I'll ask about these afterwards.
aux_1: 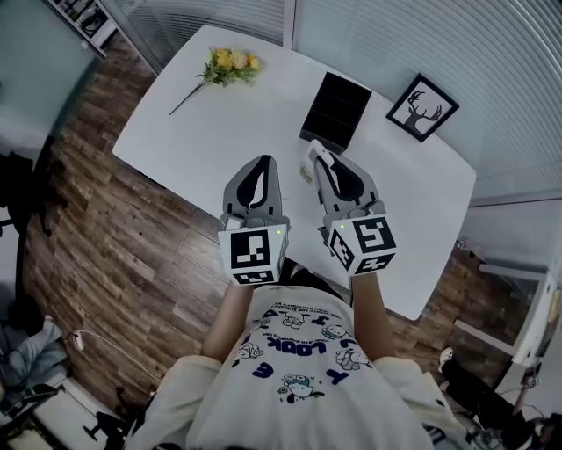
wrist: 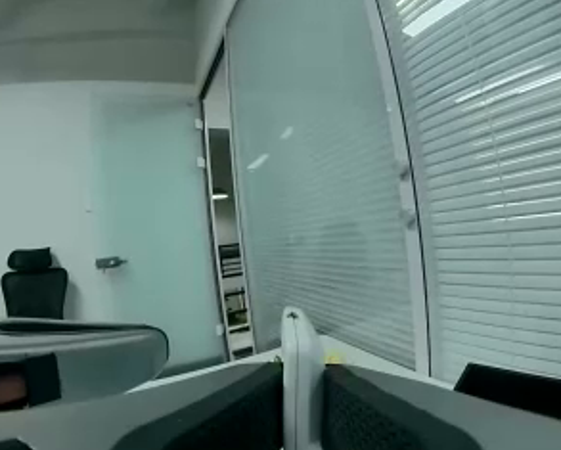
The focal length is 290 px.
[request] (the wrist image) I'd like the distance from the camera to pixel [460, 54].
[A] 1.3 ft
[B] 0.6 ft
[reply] A
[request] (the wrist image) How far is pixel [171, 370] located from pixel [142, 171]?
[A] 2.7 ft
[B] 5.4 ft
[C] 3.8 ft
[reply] B
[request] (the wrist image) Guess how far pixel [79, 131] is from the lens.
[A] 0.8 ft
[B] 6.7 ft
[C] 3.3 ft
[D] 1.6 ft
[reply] B
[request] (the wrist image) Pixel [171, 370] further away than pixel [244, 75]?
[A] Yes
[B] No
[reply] A
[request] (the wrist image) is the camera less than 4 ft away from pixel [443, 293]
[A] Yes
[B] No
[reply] A
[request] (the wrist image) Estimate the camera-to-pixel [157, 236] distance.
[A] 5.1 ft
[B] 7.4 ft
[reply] B
